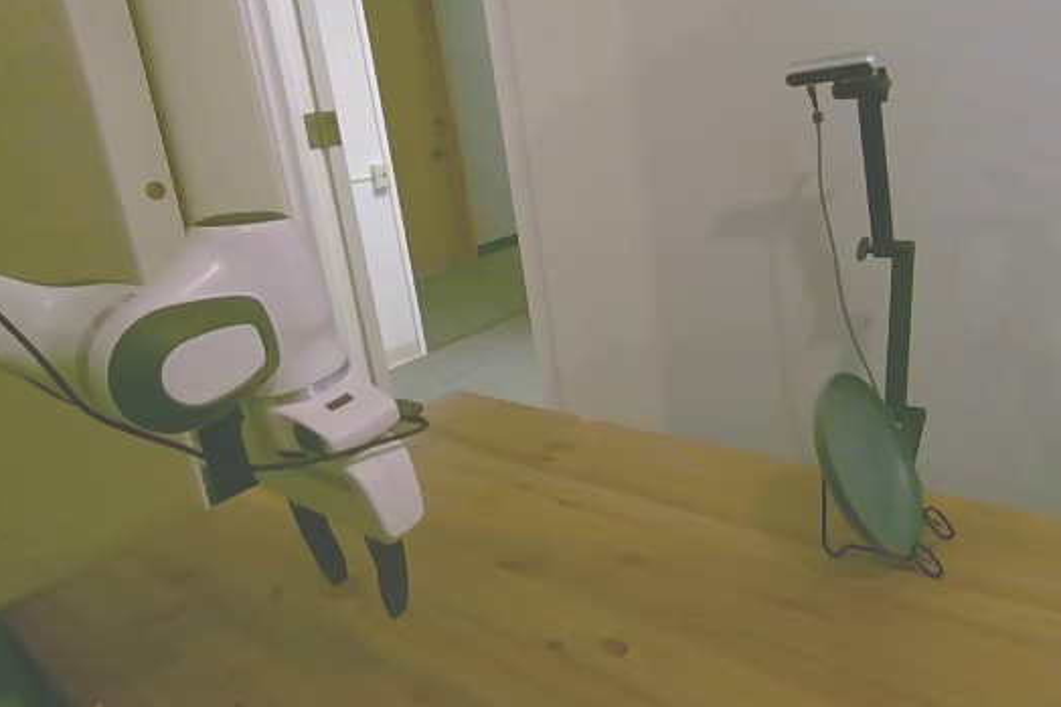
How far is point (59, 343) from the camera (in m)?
0.558
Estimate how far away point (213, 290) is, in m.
0.547
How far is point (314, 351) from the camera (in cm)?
60.8
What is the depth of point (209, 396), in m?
0.529
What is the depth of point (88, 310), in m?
0.559
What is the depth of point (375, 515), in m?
0.598
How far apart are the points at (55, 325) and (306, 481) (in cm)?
21.8
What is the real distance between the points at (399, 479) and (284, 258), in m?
0.185
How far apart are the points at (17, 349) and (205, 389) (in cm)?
14.4
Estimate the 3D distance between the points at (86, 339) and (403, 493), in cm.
24.3
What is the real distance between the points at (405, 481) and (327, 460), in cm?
6.1
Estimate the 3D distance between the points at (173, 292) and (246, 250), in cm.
5.6
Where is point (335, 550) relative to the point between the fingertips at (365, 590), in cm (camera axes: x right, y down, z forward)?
-3.3, -3.0, 1.9
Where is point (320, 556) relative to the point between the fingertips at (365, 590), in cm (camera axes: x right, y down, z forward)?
-4.2, -2.8, 0.8
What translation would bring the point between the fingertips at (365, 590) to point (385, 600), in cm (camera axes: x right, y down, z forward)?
2.9, -0.8, -4.5
